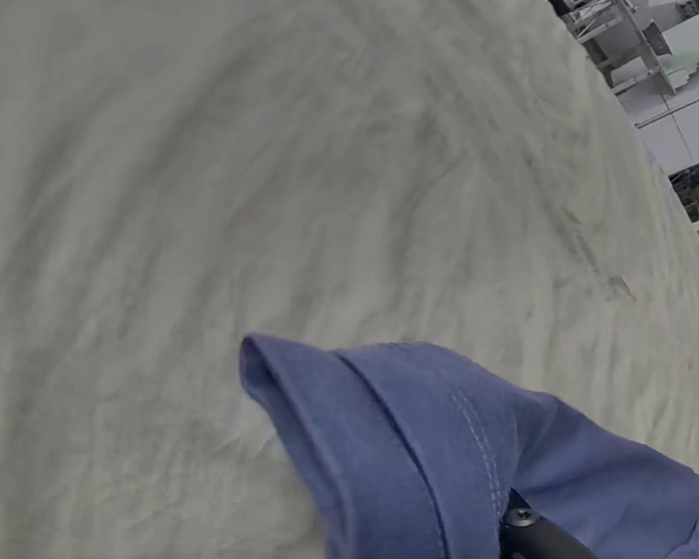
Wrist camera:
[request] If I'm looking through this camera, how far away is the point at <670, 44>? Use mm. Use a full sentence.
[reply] The camera sees the point at <670, 44> at a depth of 2564 mm.
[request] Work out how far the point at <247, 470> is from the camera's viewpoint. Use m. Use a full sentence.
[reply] From the viewpoint of this photo, the point at <247, 470> is 0.108 m away.
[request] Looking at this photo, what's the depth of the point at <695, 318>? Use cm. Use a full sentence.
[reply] From the lens, the point at <695, 318> is about 55.7 cm away.
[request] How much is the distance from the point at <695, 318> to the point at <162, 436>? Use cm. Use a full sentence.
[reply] In the real scene, the point at <695, 318> and the point at <162, 436> are separated by 86.0 cm, point to point.
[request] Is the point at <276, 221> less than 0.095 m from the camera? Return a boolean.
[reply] False
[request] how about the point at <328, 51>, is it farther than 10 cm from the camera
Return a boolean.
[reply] True
